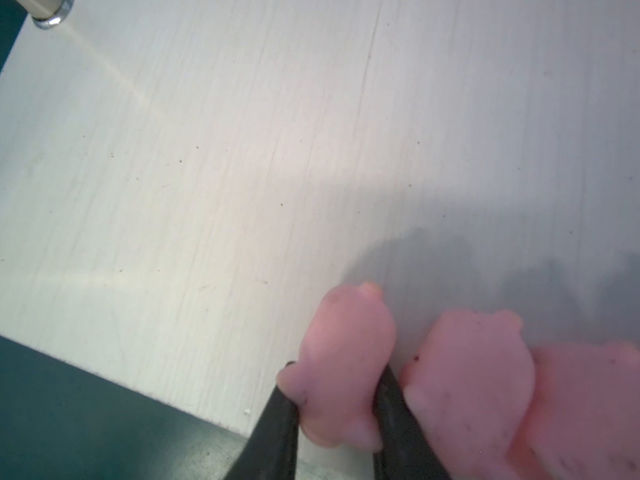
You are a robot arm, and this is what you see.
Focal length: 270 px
> Looking at this photo, what's the depth of the surface at (214, 247)?
A. 10.5 inches
B. 4.8 inches
B. 4.8 inches
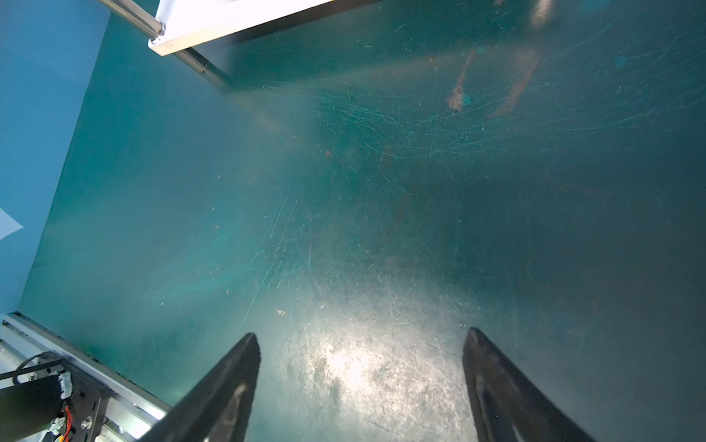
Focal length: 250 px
> Looking at this photo, what's the depth of the surface at (225, 198)?
A. 12.4 inches
B. 7.6 inches
A. 12.4 inches
